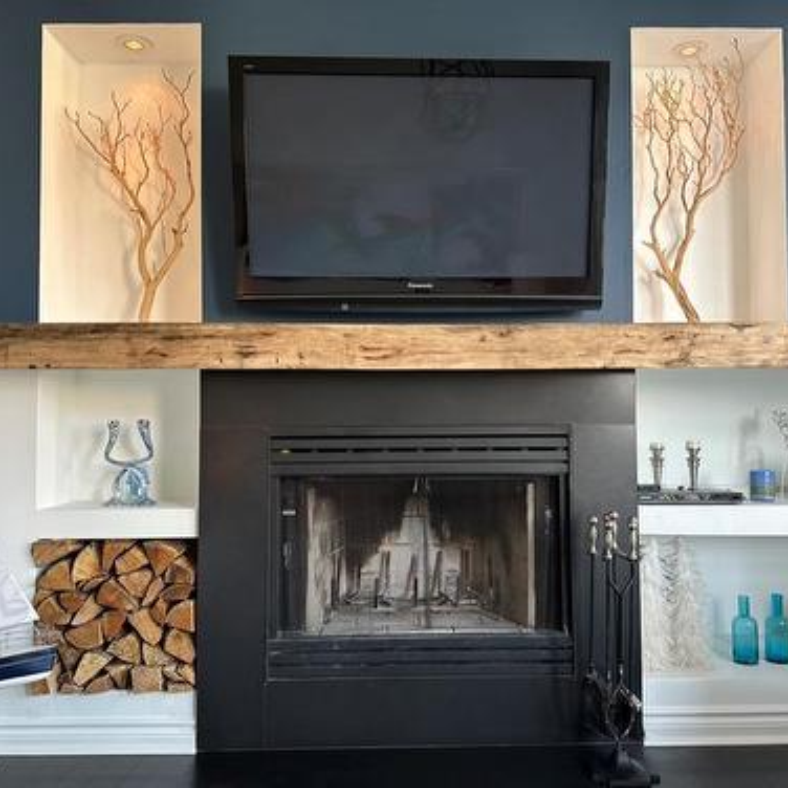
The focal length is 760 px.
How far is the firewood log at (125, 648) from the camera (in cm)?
221.1
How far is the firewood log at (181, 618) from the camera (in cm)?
219.9
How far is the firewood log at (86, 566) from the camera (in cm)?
221.3
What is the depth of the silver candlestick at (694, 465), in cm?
256.6
